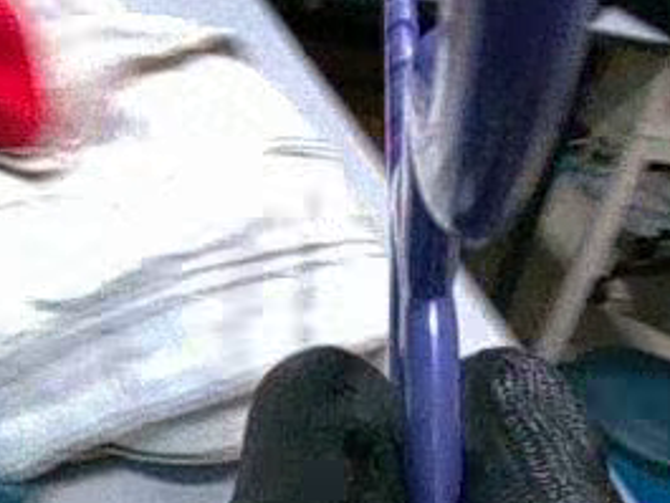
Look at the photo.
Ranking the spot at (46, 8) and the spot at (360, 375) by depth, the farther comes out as the spot at (46, 8).
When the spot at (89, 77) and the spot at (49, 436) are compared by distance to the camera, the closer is the spot at (49, 436).
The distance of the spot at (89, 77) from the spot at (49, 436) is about 5.2in.
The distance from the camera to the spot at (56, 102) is 12.6in.
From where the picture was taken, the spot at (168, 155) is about 12.5in away.
